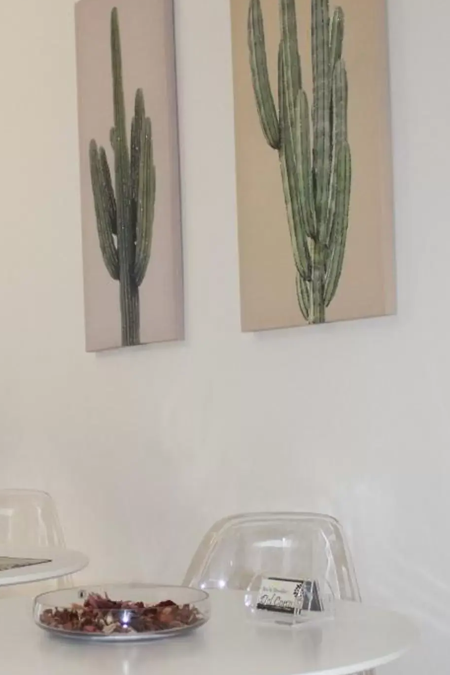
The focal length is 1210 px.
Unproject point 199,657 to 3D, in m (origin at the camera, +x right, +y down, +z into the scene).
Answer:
(-0.03, 0.44, 1.61)

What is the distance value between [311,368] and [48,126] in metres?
1.60

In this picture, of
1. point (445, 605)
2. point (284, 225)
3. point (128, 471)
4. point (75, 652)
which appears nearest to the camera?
point (75, 652)

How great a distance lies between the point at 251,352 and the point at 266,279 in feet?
0.65

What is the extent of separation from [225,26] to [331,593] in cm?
141

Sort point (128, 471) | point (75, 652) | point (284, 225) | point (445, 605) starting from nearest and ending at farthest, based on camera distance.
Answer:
1. point (75, 652)
2. point (445, 605)
3. point (284, 225)
4. point (128, 471)

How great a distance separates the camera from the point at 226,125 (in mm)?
2972

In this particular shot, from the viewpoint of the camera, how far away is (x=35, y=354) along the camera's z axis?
13.0 feet

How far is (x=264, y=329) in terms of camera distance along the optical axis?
2.77 m

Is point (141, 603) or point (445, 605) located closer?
point (141, 603)

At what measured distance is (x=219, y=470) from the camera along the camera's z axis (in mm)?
2990

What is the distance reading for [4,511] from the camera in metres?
3.40

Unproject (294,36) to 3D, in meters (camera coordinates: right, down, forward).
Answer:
(0.14, -0.63, 2.67)

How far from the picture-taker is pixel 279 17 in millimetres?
2723

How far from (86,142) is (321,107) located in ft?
3.84

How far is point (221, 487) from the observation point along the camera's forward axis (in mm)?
2979

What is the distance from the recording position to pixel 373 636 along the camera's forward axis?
177 centimetres

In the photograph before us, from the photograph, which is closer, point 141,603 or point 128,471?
point 141,603

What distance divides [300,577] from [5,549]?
884mm

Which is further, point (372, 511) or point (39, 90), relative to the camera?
point (39, 90)

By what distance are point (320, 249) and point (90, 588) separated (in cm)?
89

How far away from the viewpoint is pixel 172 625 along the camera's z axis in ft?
5.81

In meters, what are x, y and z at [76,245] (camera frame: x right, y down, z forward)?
(-0.45, -0.28, 3.71)
